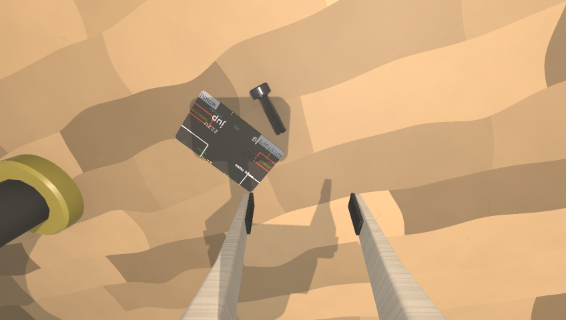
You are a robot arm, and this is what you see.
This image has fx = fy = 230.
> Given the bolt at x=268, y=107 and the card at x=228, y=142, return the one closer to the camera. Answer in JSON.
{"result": "bolt"}
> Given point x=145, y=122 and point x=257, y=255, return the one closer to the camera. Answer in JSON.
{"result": "point x=145, y=122"}
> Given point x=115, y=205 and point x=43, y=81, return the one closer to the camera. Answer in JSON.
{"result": "point x=43, y=81"}
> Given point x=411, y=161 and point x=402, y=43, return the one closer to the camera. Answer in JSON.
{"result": "point x=402, y=43"}
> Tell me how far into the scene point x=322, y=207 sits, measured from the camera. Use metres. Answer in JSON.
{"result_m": 0.216}
